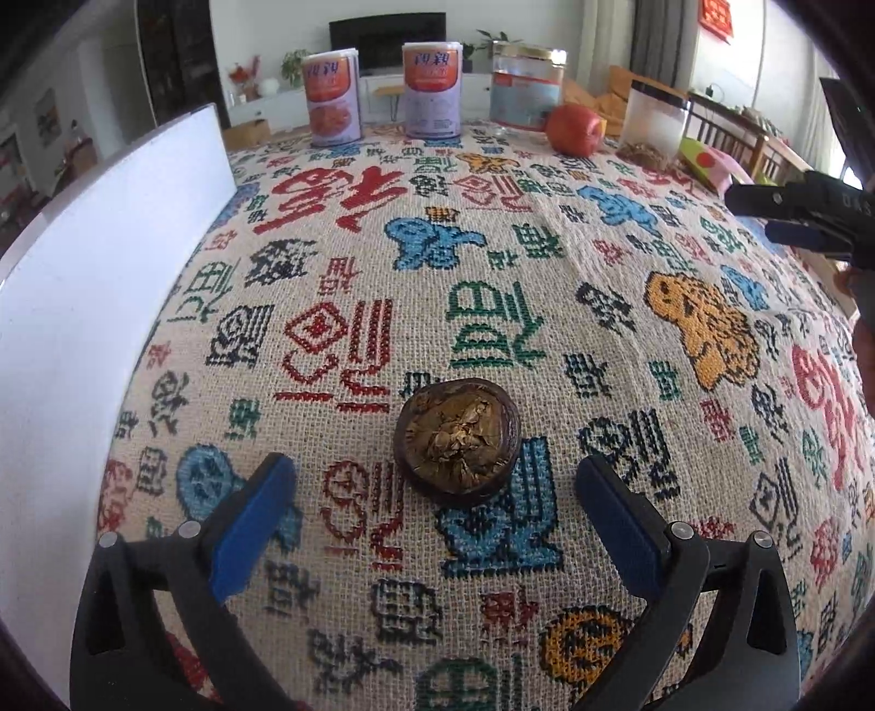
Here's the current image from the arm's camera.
**Question:** What depth does the camera see the dark brown round fruit at in centimeters? A rough figure will do. Write numbers in words.
**Answer:** Nine centimetres

**Question:** What depth does the camera see the patterned tablecloth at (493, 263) at in centimeters? A rough figure will do. Write numbers in words.
**Answer:** Eighteen centimetres

**Question:** Jaw opening for the dark brown round fruit in centimeters? A rough figure will do. Write numbers in words.
**Answer:** Four centimetres

**Question:** Distance between the dark brown round fruit at (457, 441) and the patterned tablecloth please
I need it in centimeters. A rough figure will do. Write numbers in words.
**Answer:** Twelve centimetres

